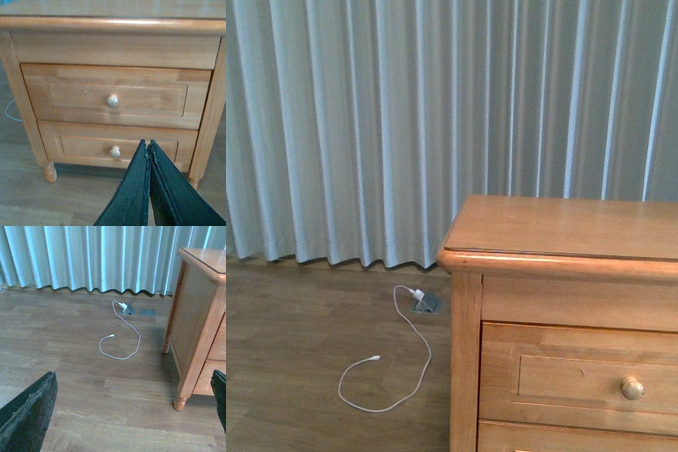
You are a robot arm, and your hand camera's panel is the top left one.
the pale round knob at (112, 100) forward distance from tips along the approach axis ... 12 inches
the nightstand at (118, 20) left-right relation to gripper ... left
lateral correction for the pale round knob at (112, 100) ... left
